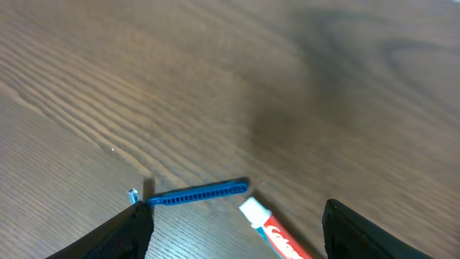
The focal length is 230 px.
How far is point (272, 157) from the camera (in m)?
0.245
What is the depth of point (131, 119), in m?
0.261
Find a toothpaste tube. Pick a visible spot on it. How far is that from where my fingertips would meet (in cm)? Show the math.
Where the fingertips would meet: at (229, 212), depth ≈ 9.5 cm
Toothpaste tube: at (264, 221), depth ≈ 21.1 cm
Ahead = object depth - fingertip depth = 21.1 - 9.5 = 11.6 cm
Right of the fingertips ≈ 3.0 cm
Down from the fingertips ≈ 5.0 cm
Distance = √(ahead² + right² + down²) = √(11.6² + 3.0² + 5.0²) = 13.0 cm
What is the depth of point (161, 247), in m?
0.231
